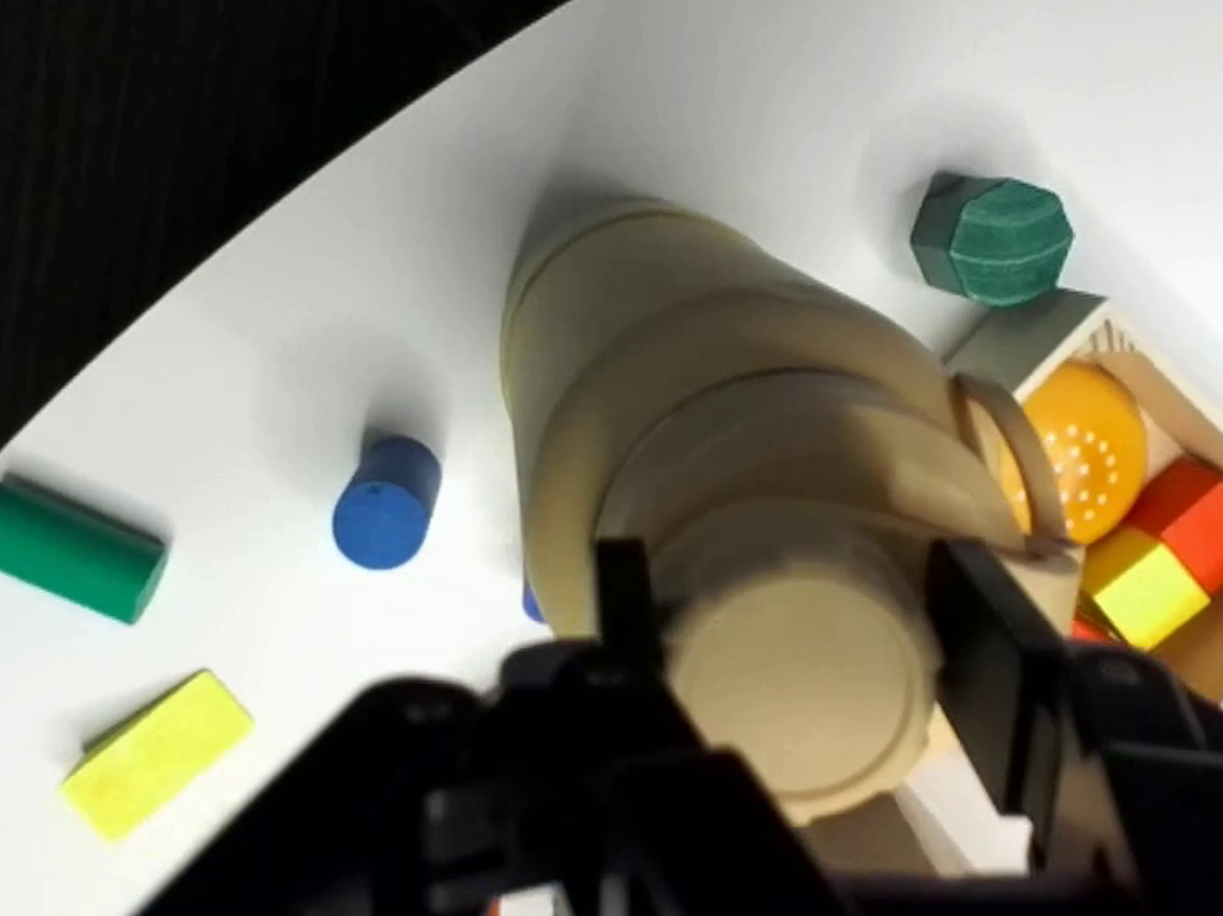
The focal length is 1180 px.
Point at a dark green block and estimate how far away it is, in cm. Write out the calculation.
Pixel: (991, 237)
Edges: (917, 215), (1063, 262)
Apparent span = √((1063 - 917)² + (262 - 215)²) = 153 px
Physical span ≈ 5.0 cm
Distance = focal length × physical span / apparent span = 1180 × 5.0 / 153 = 38.6 cm
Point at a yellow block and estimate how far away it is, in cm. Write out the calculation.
Pixel: (158, 755)
Edges: (78, 814), (231, 692)
Apparent span = √((231 - 78)² + (814 - 692)²) = 196 px
Physical span ≈ 6.8 cm
Distance = focal length × physical span / apparent span = 1180 × 6.8 / 196 = 40.9 cm
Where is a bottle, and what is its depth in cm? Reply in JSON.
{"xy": [639, 320], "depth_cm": 23.3}
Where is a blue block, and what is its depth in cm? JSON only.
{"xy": [383, 510], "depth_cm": 36.7}
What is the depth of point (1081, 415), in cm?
40.5
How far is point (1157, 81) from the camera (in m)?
0.40
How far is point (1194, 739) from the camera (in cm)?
11.2
